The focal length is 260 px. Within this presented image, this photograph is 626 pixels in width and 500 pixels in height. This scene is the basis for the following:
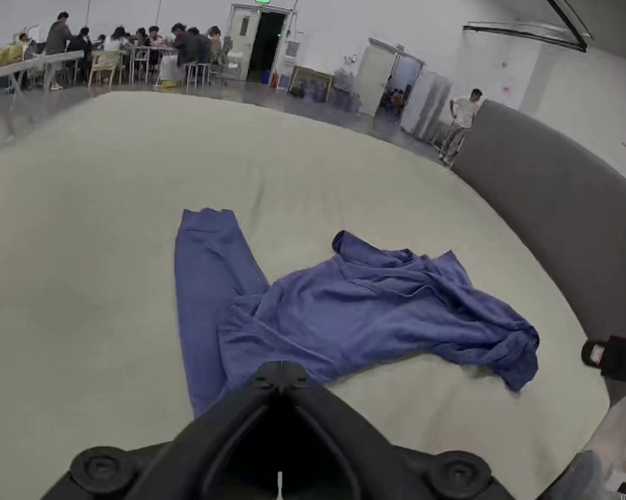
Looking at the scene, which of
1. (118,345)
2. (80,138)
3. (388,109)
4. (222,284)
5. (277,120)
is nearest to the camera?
(118,345)

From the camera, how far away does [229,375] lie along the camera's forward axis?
213 millimetres

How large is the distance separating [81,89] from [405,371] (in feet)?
19.11

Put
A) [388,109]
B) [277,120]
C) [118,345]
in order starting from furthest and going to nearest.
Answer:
[388,109] → [277,120] → [118,345]

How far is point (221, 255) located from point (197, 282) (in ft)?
0.19

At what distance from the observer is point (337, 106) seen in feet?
19.10

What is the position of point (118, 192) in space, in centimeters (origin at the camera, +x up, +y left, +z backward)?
(10.3, 33.3, -35.6)

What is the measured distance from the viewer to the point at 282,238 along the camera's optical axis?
1.296ft

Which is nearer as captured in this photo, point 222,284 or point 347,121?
point 222,284

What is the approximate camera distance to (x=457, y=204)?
0.87 meters

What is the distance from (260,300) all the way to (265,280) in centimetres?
4.0

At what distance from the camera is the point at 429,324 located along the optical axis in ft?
1.07

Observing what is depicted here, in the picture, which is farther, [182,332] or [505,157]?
[505,157]

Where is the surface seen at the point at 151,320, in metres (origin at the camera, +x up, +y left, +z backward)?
(-0.073, 0.164, -0.225)

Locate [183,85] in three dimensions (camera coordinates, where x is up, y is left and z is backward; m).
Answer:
(3.103, 2.317, -3.775)

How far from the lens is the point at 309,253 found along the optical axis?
389 mm

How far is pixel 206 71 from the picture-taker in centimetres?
406.3

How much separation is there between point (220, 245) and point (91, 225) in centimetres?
20.2

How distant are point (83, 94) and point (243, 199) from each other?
4.74m

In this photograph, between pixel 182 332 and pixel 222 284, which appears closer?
pixel 182 332

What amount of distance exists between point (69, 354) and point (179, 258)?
0.18m

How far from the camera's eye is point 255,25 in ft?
15.99

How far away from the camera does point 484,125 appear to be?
1146 millimetres
